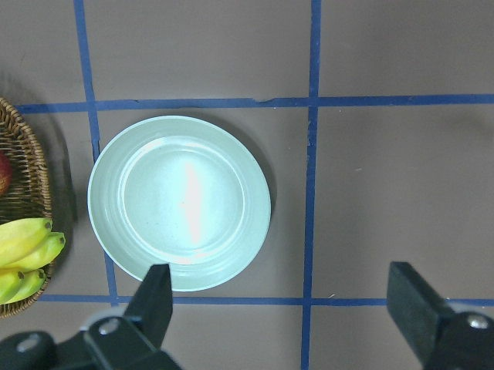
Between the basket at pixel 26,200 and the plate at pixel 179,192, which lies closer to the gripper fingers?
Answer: plate
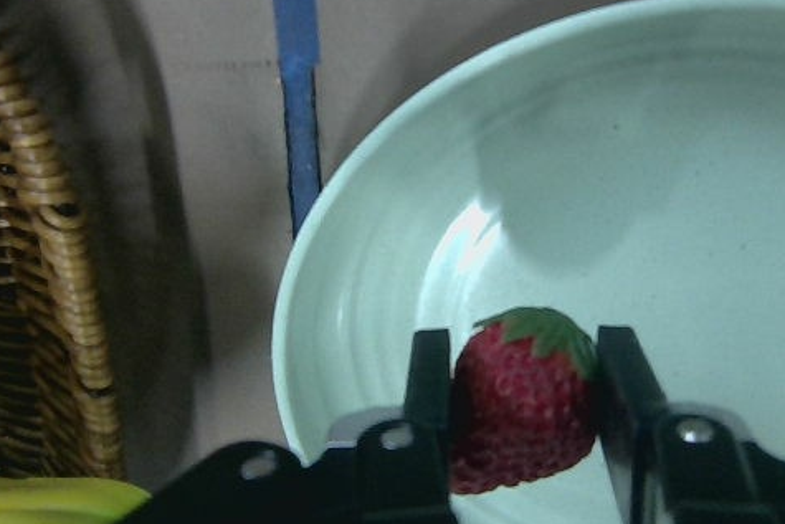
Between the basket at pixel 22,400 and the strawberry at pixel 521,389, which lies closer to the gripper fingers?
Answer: strawberry
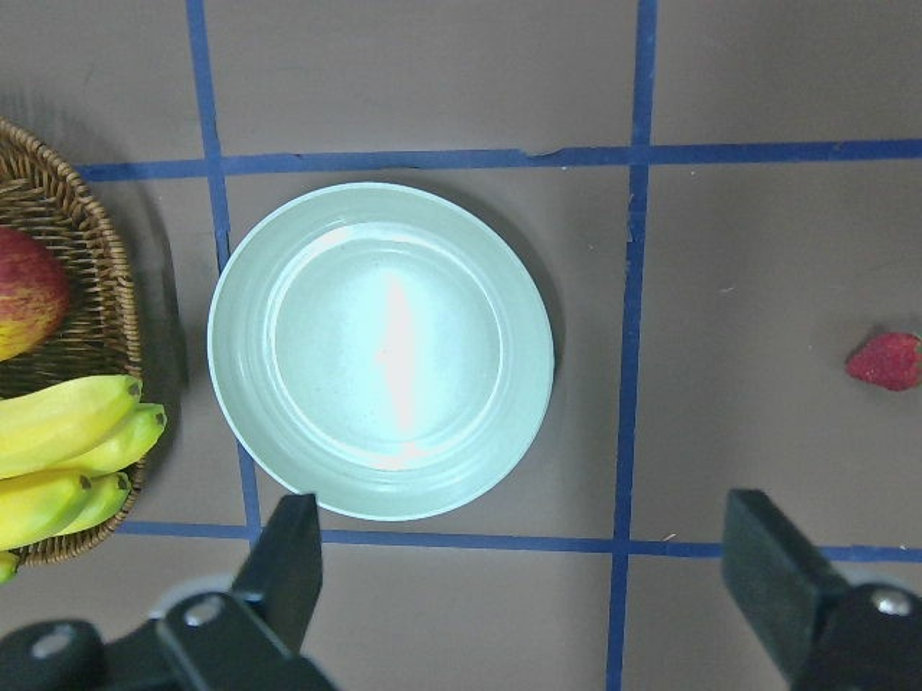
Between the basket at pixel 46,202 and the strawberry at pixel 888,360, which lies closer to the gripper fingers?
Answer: strawberry
